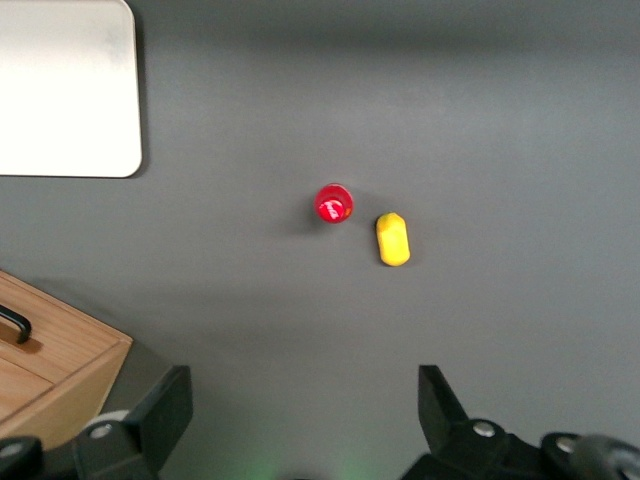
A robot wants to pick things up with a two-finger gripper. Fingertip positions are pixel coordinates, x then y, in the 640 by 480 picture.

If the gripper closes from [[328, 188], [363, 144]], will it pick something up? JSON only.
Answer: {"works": false, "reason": "finger_hits_object"}

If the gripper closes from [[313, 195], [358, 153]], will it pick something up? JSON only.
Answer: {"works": false, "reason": "slips"}

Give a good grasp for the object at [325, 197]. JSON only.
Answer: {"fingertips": [[312, 224], [349, 183]]}

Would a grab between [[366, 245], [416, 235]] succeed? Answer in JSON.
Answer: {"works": true}

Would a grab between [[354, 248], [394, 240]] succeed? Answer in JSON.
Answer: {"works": false, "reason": "finger_hits_object"}

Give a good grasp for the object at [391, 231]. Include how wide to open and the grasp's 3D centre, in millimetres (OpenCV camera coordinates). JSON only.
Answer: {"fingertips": [[371, 242], [411, 235]], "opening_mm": 62, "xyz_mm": [103, -3, 598]}

